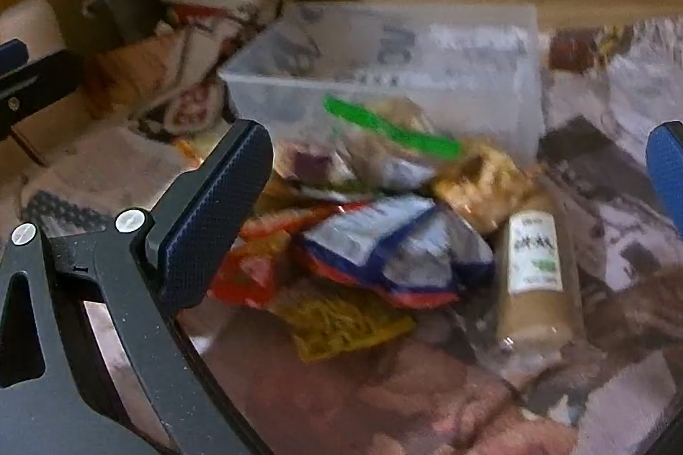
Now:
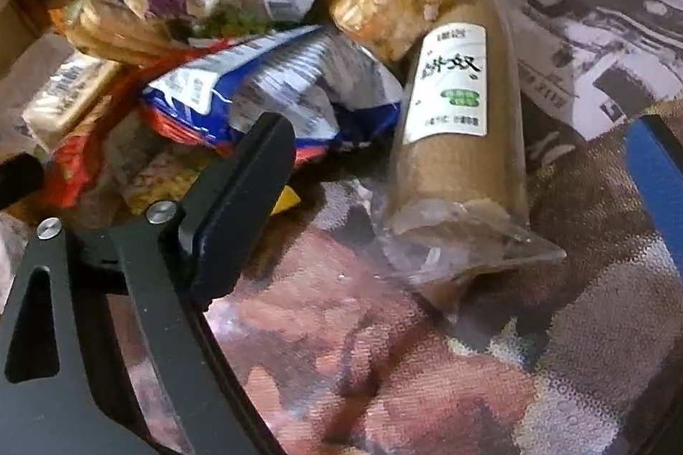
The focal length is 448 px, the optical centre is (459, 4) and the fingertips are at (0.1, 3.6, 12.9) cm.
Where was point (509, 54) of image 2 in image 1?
[567, 233]
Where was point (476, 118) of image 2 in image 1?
[555, 279]
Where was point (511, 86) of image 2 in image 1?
[570, 256]
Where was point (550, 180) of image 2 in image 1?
[591, 315]
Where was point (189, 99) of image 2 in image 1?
[343, 252]
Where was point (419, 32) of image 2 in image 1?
[506, 214]
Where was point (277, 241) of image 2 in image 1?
[394, 349]
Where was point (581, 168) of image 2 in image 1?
[610, 308]
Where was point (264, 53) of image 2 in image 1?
[404, 225]
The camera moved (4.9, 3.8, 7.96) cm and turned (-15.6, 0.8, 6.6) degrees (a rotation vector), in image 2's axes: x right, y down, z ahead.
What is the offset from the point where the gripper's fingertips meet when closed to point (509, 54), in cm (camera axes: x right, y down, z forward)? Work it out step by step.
Same point in image 1: (567, 233)
Lens distortion: too large to triangulate
Depth ≈ 16.9 cm
Right of the camera = (x − centre x) × depth ÷ focal length = (509 − 459) × 16.9 ÷ 448 = 1.9 cm
Down from the camera = (y − centre y) × depth ÷ focal length = (54 − 4) × 16.9 ÷ 448 = 1.9 cm
From the fingertips = (right, down, depth) − fingertips = (1.9, 1.9, 16.9) − (0.1, 3.6, 12.9) = (1.8, -1.7, 4.0) cm
Between the fingers? no
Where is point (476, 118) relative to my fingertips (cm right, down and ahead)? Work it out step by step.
Same point in image 1: (555, 279)
Lens distortion: too large to triangulate
Depth ≈ 12.7 cm
Right of the camera = (x − centre x) × depth ÷ focal length = (476 − 459) × 12.7 ÷ 448 = 0.5 cm
Down from the camera = (y − centre y) × depth ÷ focal length = (118 − 4) × 12.7 ÷ 448 = 3.2 cm
From the fingertips = (right, down, depth) − fingertips = (0.5, 3.2, 12.7) − (0.1, 3.6, 12.9) = (0.4, -0.4, -0.2) cm
Between the fingers? yes
